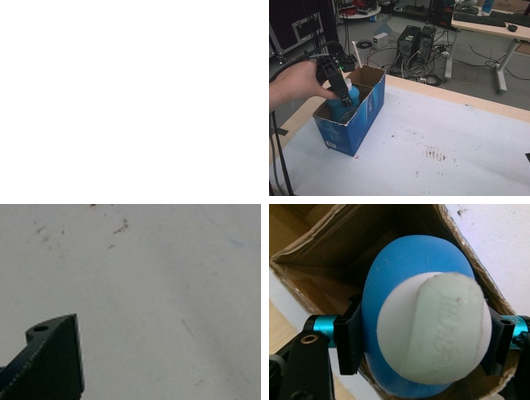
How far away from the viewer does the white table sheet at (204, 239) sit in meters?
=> 0.269 m.
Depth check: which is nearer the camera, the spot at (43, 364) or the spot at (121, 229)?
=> The spot at (43, 364).
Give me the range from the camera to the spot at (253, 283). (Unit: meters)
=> 0.250 m.
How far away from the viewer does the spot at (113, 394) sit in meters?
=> 0.258 m.
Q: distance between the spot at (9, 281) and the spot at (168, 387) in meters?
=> 0.158 m.
